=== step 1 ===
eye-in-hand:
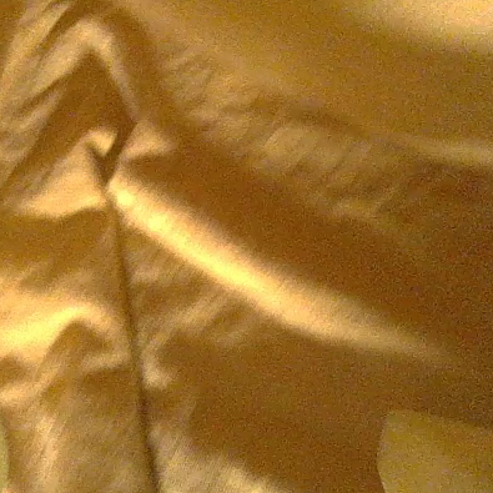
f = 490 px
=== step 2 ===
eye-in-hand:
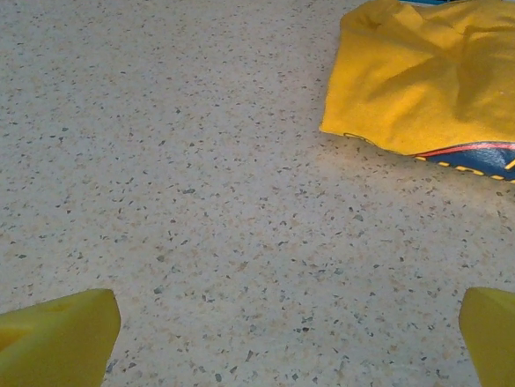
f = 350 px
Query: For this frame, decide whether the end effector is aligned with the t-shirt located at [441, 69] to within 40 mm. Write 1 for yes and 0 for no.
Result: 0
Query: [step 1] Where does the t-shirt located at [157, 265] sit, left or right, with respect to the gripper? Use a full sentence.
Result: In the photo, the t-shirt located at [157, 265] is found to the left of the gripper.
